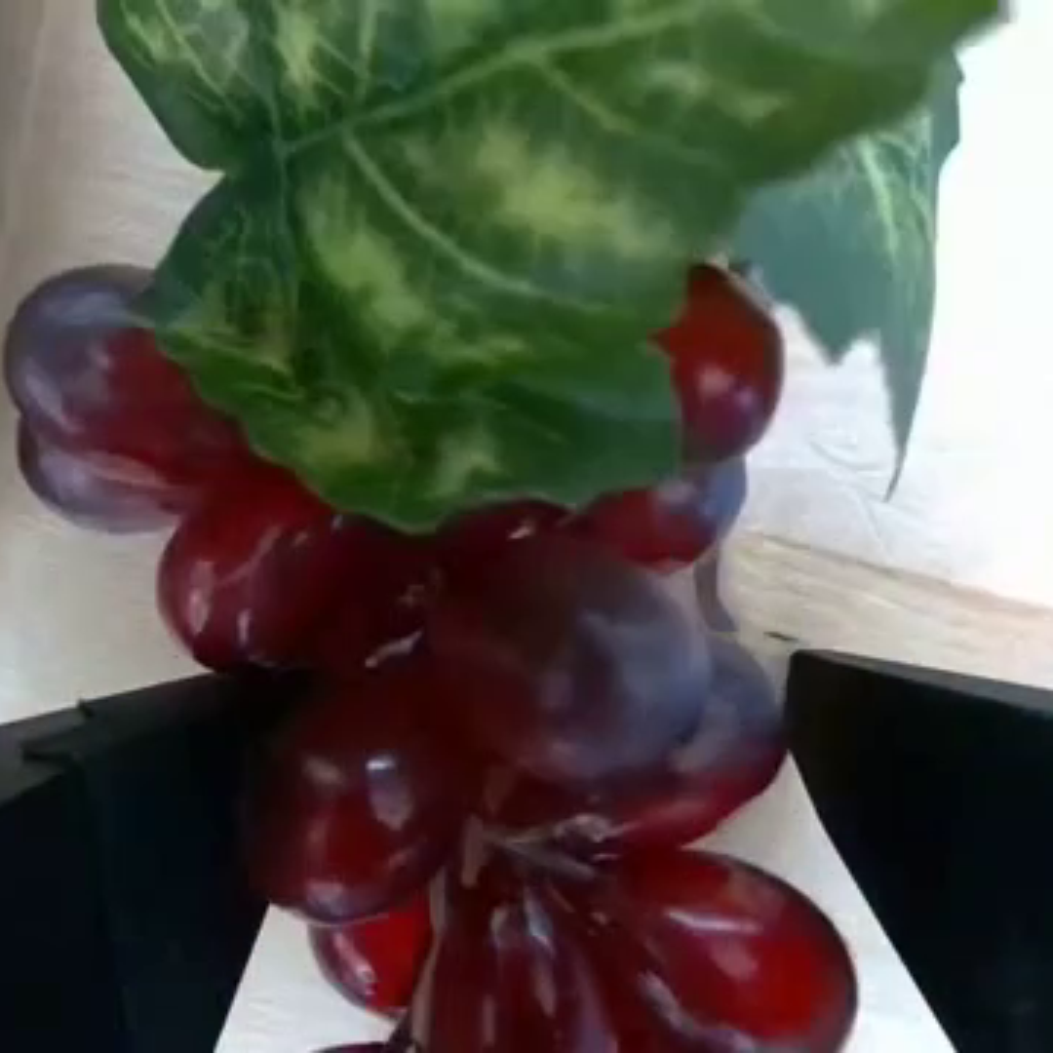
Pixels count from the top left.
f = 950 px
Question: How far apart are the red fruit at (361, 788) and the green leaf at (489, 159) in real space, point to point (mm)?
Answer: 49 mm

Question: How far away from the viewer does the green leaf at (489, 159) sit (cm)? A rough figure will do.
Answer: 5 cm

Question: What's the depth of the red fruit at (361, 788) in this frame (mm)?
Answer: 77 mm

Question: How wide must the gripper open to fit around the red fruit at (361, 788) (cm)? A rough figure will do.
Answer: 2 cm

